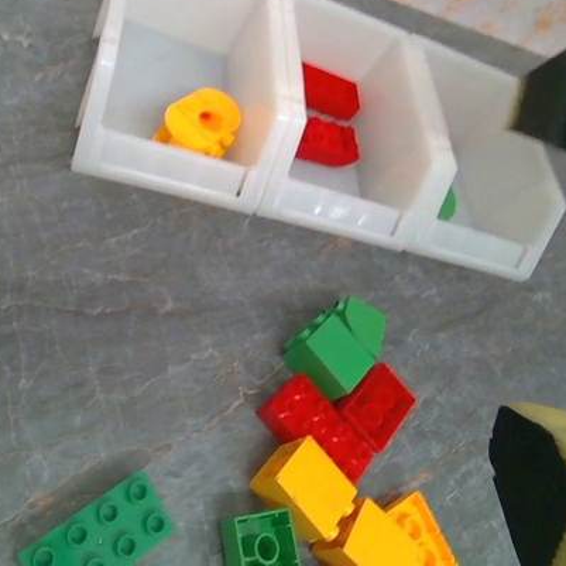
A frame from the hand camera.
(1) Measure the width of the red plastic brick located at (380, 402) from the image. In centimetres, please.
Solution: Around 3.3 centimetres, I'd say.
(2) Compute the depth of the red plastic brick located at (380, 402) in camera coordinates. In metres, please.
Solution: 0.337 metres, roughly.
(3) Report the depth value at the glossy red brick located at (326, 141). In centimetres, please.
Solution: Approximately 43.6 centimetres.
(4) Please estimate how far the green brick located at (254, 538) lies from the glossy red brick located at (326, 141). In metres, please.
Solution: Close to 0.284 metres.
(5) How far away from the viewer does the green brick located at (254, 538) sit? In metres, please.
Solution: Maybe 0.272 metres.
